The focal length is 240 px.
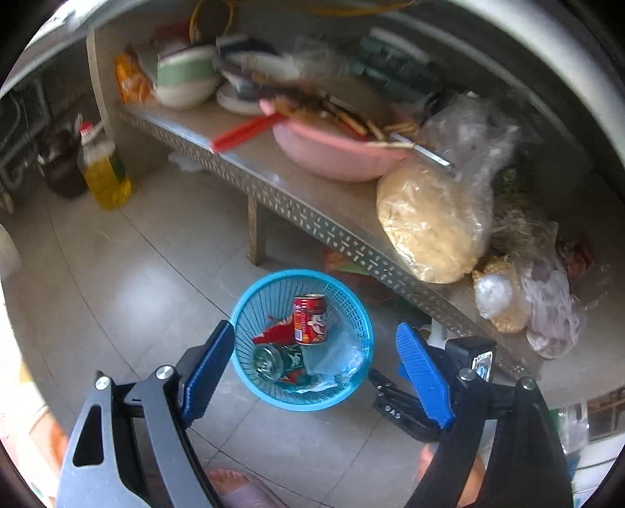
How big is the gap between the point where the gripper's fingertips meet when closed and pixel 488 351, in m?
0.20

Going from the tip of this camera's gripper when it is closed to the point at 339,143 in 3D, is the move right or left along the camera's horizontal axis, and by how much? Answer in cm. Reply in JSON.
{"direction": "right", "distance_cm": 3.5}

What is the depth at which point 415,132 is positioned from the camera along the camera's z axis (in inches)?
10.83

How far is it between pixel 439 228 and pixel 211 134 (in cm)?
42.5

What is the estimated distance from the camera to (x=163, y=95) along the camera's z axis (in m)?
0.38

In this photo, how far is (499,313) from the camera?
0.899 ft

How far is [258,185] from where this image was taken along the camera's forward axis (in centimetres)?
35.9

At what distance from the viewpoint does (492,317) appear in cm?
28.5

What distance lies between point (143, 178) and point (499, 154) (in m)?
1.10

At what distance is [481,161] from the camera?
0.814 ft

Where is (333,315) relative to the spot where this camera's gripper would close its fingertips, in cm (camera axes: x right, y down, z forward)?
(4.5, 7.5, 36.0)

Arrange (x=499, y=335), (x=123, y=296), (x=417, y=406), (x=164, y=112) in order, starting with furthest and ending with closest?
1. (x=123, y=296)
2. (x=164, y=112)
3. (x=499, y=335)
4. (x=417, y=406)

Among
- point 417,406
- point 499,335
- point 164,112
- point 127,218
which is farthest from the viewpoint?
point 127,218

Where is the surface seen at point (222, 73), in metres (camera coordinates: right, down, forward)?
(-0.181, -0.384, 0.349)

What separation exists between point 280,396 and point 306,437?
229mm

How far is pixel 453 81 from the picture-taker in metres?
0.35

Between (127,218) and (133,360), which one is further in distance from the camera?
(127,218)

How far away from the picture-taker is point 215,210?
757 millimetres

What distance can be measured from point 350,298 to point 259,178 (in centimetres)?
26.7

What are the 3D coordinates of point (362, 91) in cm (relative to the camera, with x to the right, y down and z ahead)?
(8.4, -28.6, 32.1)

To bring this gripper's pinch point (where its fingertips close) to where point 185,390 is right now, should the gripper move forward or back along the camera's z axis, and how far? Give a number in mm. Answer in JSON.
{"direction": "back", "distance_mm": 65}

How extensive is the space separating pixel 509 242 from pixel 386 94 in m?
0.37

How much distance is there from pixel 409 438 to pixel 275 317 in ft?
1.75

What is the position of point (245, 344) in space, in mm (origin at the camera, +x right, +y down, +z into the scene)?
(-125, 154, 417)

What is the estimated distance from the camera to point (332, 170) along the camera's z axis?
1.088 feet

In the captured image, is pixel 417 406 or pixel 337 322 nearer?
pixel 417 406

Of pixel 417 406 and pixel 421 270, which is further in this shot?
pixel 421 270
